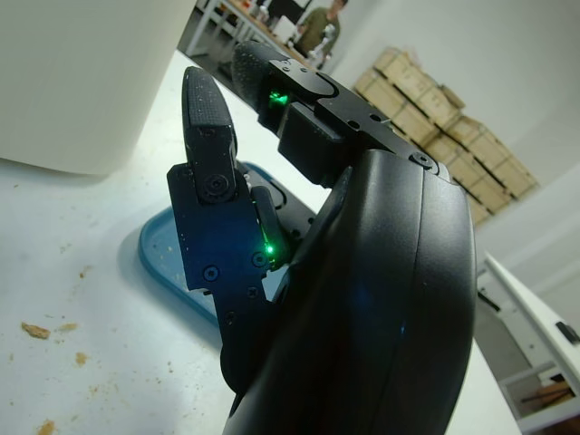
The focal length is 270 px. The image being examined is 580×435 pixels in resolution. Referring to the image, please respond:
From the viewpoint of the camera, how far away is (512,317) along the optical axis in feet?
8.934

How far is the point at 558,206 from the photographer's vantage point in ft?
8.110

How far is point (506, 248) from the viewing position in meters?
2.697

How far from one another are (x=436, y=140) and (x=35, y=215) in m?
3.035

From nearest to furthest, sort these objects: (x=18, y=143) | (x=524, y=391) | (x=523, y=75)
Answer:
(x=18, y=143)
(x=524, y=391)
(x=523, y=75)

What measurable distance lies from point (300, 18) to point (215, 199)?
110.07 inches

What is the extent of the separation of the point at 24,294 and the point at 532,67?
141.76 inches

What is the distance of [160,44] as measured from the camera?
15.7 centimetres

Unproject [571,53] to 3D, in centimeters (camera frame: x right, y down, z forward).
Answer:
(261.5, -145.7, 233.2)

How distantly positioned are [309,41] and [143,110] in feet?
8.747

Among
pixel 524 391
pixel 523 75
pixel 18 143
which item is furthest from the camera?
pixel 523 75

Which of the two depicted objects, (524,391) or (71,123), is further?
(524,391)

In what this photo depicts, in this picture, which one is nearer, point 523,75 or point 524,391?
point 524,391

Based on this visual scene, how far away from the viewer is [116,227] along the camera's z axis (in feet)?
0.628

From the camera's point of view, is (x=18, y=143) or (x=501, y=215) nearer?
(x=18, y=143)

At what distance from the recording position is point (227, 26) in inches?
104.31

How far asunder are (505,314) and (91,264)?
370.9cm

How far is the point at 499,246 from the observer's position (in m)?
2.738

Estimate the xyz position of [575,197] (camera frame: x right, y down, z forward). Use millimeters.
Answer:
(2666, -155, 2401)

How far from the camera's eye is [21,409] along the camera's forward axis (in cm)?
10.8

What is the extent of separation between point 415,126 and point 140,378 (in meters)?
2.961

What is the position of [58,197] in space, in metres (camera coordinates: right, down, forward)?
(-0.148, -0.011, 0.180)

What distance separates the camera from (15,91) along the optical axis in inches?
5.57
